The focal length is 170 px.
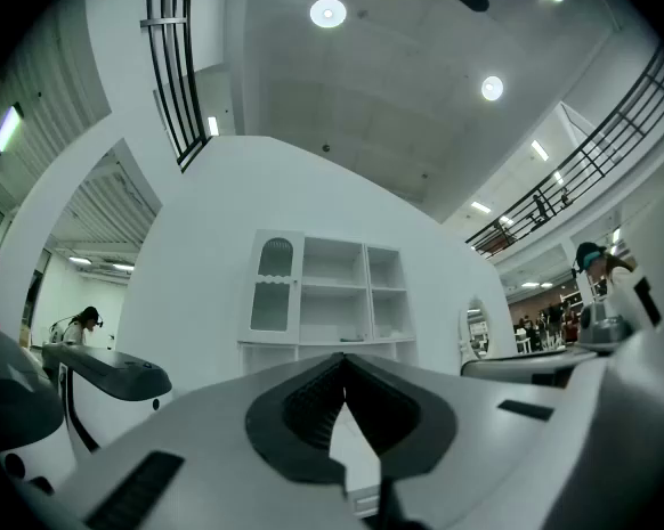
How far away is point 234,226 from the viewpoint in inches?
52.74

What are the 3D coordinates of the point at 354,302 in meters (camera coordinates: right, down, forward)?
(0.159, 0.273, 1.218)

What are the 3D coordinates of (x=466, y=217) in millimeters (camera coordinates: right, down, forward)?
(4596, -1674, 4855)

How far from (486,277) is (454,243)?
2.123ft

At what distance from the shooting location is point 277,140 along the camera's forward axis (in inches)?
83.22

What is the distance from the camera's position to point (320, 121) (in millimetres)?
3270

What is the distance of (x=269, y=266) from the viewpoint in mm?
948

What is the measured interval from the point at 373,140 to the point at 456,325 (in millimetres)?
4225

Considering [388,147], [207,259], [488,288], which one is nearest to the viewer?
[207,259]

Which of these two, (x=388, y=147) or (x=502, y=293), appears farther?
(x=388, y=147)

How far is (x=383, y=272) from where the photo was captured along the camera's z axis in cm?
134.6

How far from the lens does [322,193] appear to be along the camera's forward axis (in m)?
1.717

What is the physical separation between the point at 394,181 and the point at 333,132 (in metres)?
2.106

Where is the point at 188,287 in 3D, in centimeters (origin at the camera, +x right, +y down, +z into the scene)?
(-103.4, 16.3, 105.2)

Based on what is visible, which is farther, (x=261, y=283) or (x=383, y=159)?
(x=383, y=159)

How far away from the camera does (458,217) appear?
4845mm

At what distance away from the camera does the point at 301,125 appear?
3.371 meters

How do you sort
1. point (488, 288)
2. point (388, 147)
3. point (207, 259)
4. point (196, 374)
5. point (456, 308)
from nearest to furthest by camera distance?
point (196, 374) < point (207, 259) < point (456, 308) < point (488, 288) < point (388, 147)

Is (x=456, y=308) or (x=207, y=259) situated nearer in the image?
(x=207, y=259)

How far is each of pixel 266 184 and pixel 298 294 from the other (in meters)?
1.327

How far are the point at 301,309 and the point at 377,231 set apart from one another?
1015mm

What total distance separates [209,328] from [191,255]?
23.60 inches

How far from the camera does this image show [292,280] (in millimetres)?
931
